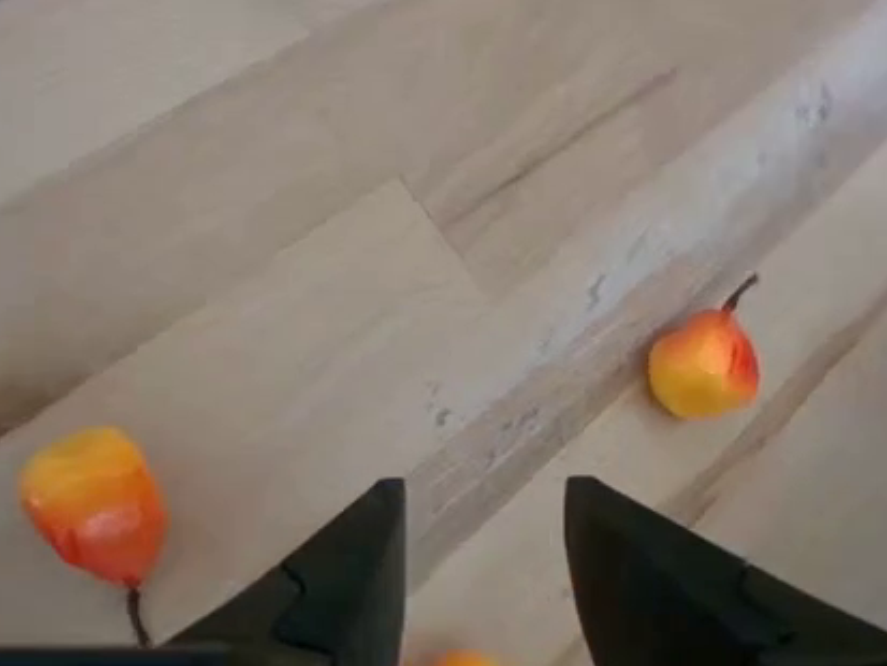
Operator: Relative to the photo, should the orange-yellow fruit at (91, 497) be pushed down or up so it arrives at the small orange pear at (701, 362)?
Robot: up
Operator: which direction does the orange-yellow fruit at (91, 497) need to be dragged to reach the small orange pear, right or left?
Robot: right
